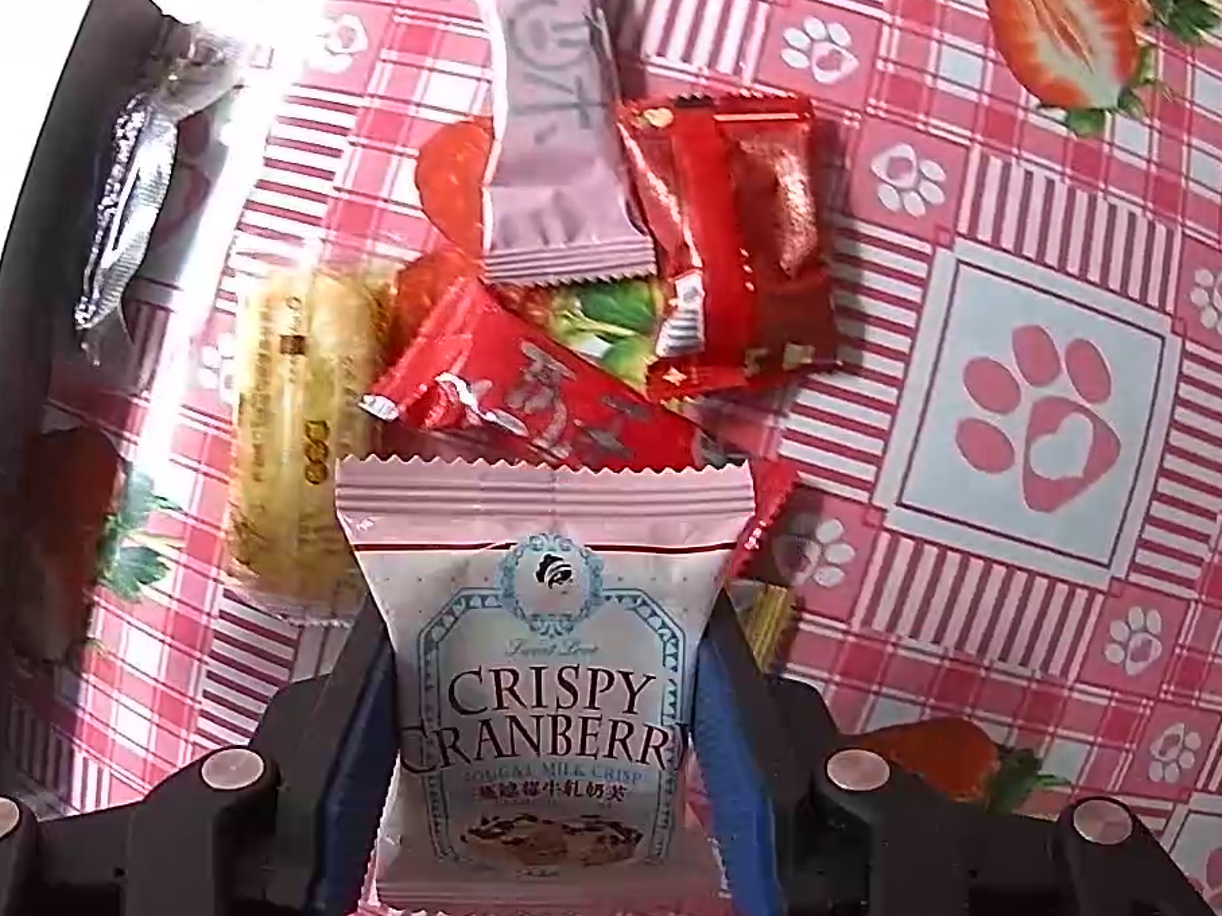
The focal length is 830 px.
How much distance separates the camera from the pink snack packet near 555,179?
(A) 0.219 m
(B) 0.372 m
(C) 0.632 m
A

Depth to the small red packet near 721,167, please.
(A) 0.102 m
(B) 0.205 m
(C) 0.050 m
B

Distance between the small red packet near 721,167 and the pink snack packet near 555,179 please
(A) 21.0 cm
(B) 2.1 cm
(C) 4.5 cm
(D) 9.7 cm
C

